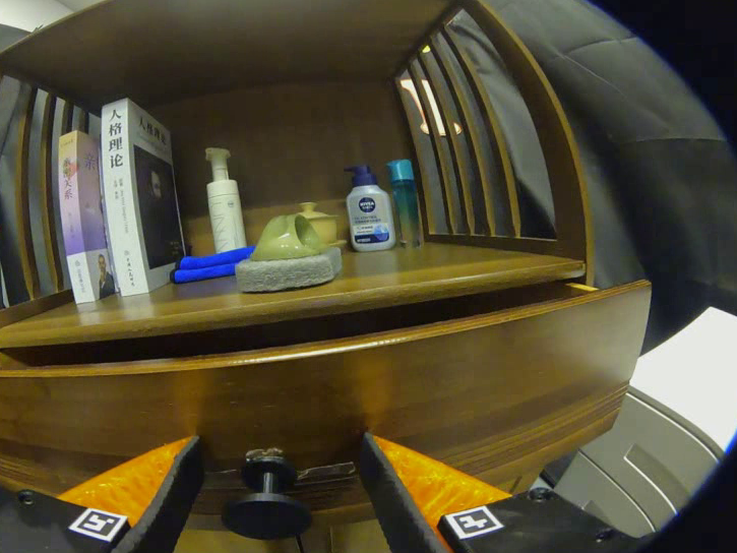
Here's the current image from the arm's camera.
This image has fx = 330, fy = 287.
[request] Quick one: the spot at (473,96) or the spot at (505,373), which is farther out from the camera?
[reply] spot at (473,96)
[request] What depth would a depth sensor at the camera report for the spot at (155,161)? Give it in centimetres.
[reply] 34.2
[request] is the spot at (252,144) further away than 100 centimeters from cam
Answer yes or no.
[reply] No.
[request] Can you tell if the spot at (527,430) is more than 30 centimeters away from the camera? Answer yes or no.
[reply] No.
